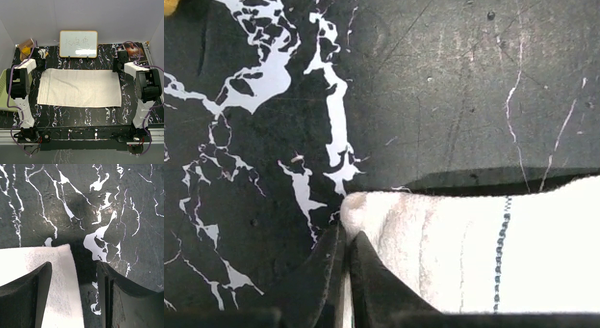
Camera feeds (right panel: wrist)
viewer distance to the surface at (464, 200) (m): 0.147
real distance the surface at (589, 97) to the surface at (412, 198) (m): 0.069
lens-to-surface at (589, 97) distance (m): 0.148
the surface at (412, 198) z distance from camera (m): 0.147
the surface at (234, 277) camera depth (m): 0.149
